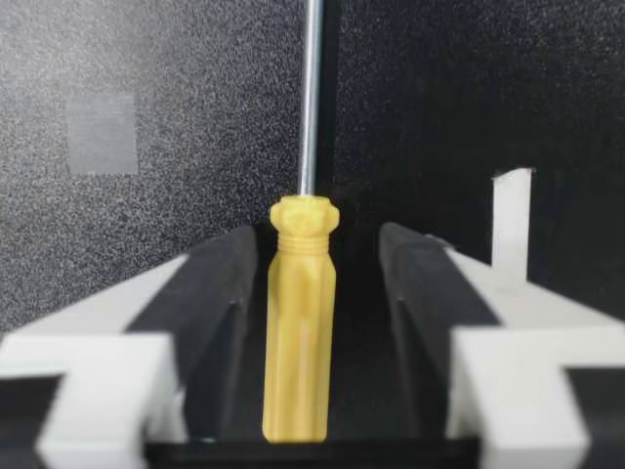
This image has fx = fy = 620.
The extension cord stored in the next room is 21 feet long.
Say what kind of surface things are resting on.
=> A dark, speckled surface.
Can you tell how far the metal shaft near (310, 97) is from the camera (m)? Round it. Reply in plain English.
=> The metal shaft near (310, 97) lies at roughly 0.15 meters from the camera.
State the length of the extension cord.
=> The extension cord is 21 feet long.
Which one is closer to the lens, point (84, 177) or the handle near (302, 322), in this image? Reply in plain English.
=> Of point (84, 177) and the handle near (302, 322), the lower depth value goes to the handle near (302, 322).
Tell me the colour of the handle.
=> The handle is yellow.
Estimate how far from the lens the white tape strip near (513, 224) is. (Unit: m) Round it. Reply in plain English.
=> Looking through the camera, the white tape strip near (513, 224) is about 0.16 meters away.
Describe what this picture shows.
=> A screwdriver with a yellow handle and a metal shaft lies on a dark speckled surface, with blurry black and white gripper fingers on either side of it.
